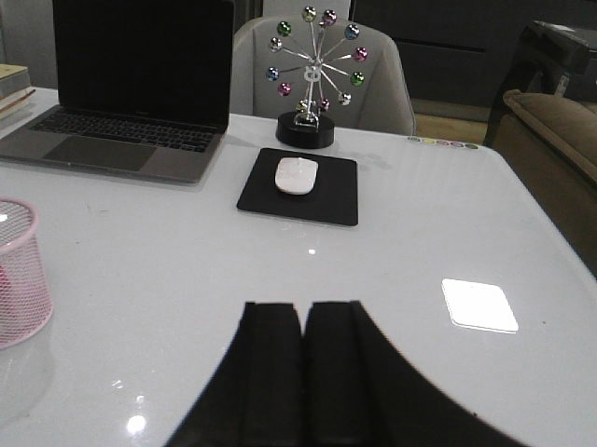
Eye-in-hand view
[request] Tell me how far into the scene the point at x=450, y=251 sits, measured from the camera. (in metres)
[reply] The point at x=450, y=251 sits about 0.579m away.
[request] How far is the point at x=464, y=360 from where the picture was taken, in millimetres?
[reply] 428mm from the camera.
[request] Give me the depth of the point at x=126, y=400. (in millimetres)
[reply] Around 356mm.
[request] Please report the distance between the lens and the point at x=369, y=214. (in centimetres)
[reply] 63.5cm from the camera.
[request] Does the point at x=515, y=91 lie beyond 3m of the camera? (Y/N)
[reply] N.
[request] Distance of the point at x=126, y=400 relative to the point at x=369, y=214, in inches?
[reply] Just about 15.4in.
